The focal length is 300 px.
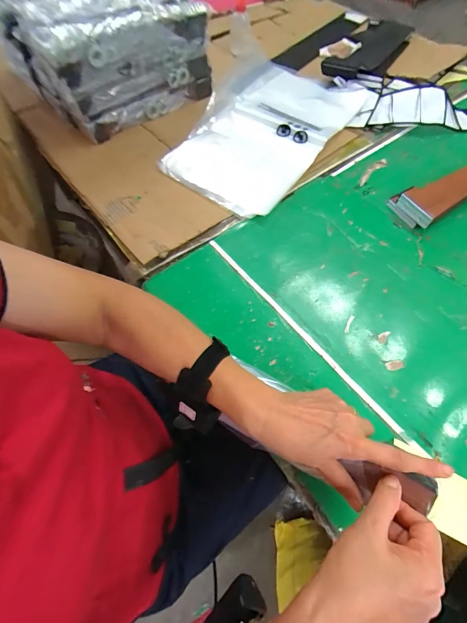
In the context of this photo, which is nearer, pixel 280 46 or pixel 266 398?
pixel 266 398

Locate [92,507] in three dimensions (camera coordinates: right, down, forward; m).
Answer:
(-0.108, 0.149, 0.243)

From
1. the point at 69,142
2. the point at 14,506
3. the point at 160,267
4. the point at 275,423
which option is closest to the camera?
the point at 14,506

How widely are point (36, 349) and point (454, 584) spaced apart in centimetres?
49.5

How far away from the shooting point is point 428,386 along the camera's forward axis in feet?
1.433

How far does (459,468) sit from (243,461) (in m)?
0.298

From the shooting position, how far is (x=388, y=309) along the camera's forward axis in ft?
1.636

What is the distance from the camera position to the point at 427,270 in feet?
1.741

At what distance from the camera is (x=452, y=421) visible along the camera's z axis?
16.28 inches

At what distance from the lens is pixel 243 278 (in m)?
0.537

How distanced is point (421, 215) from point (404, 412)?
1.228 feet

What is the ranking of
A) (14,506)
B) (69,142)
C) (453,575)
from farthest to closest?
(69,142) > (453,575) > (14,506)

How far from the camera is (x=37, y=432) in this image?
219 millimetres

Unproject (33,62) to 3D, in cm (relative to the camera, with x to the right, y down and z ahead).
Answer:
(-43.5, -54.4, 66.4)

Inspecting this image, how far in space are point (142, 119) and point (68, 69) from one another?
189mm

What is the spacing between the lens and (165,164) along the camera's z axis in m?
0.661

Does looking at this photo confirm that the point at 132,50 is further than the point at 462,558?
Yes

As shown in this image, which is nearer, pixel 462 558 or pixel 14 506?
pixel 14 506

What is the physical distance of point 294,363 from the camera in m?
0.463

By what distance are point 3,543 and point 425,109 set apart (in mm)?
997

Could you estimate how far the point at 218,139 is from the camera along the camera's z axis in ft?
2.306

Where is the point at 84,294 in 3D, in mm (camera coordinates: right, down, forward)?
(-144, -17, 302)

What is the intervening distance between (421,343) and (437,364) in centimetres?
3.7
